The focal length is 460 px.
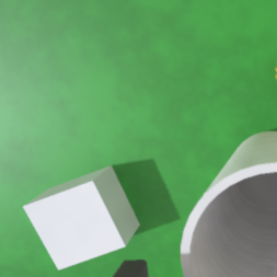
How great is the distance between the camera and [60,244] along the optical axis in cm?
25.2

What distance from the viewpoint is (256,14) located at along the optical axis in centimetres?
23.3

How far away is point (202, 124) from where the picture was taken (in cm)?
25.2

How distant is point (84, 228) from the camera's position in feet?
0.81

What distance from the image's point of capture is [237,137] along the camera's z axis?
0.814ft

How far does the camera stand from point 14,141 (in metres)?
0.28

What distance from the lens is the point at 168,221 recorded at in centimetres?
26.8

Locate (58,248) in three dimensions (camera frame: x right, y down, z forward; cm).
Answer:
(-3.9, 5.7, 25.3)

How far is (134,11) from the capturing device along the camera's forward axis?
0.25 m

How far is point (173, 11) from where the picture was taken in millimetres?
244
